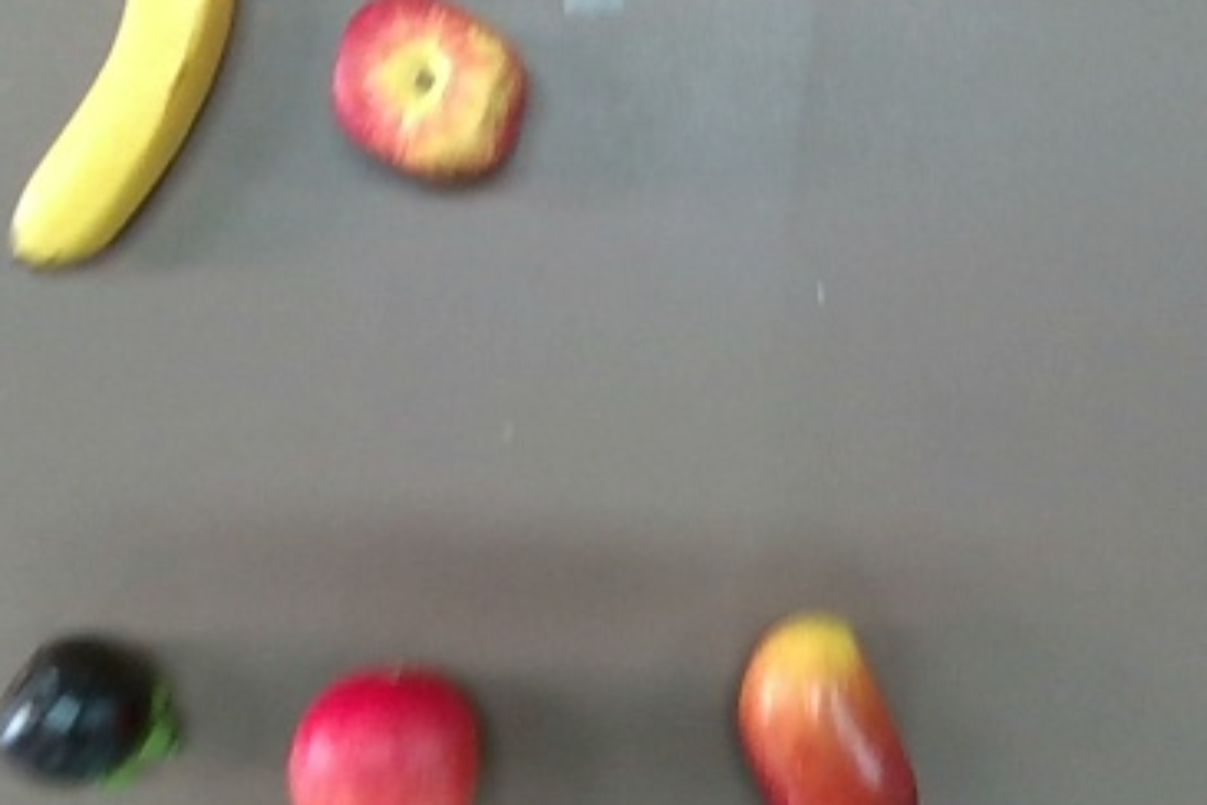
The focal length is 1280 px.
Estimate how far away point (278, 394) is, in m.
0.546
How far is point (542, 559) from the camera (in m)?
0.559
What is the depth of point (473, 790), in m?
0.546
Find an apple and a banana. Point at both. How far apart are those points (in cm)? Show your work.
Apple: at (430, 84), depth ~ 47.1 cm
Banana: at (136, 113), depth ~ 49.4 cm
Offset in the image plane ~ 11.8 cm
Depth offset = 49.4 - 47.1 = 2.3 cm
Straight-line distance = sqrt(offset in the image plane**2 + depth offset**2) = sqrt(11.8**2 + 2.3**2) = 12.0 cm
